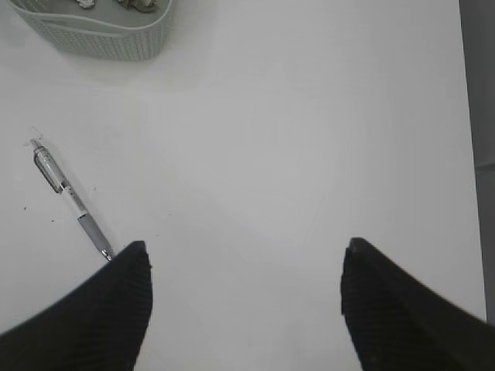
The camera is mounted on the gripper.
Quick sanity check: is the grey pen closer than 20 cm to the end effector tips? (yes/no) No.
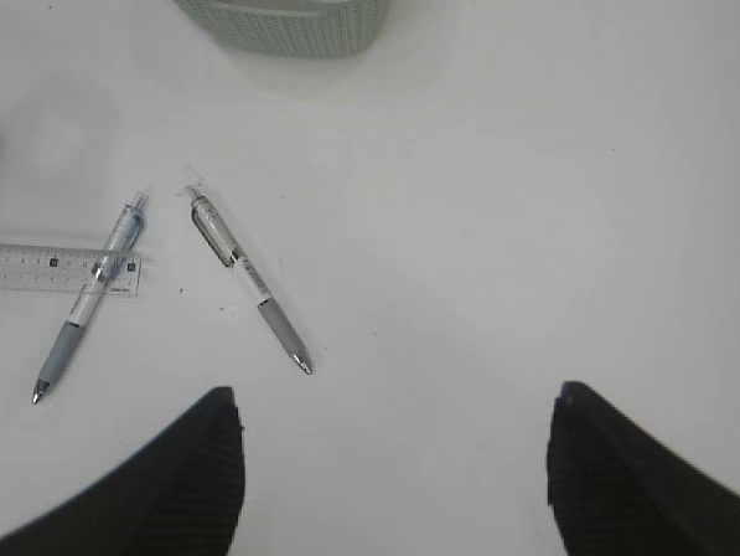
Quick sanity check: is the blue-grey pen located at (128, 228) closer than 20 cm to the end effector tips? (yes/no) No.
